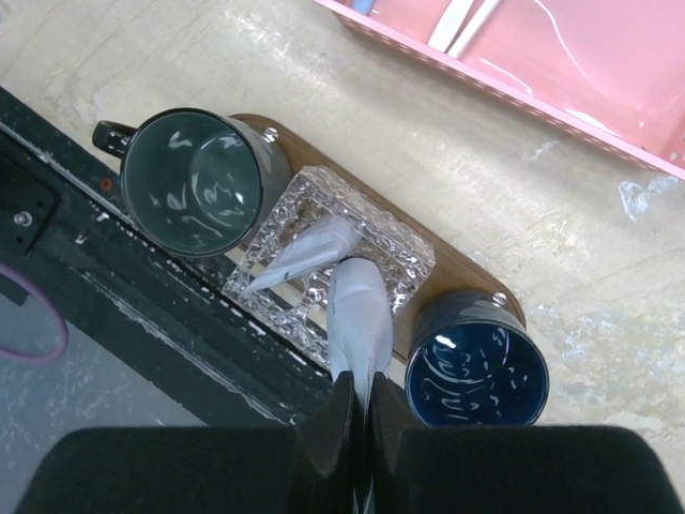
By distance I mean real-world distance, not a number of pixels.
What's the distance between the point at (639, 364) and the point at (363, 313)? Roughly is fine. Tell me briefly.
Close to 0.33 m.
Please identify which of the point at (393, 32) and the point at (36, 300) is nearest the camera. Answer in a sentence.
The point at (393, 32) is nearer the lens.
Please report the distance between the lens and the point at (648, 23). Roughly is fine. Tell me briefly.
Looks like 0.32 m.
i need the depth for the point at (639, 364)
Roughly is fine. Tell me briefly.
Looks like 0.38 m.
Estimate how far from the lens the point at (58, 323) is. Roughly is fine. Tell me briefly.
Estimated at 0.45 m.
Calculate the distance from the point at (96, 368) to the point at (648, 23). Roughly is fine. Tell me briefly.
About 0.55 m.
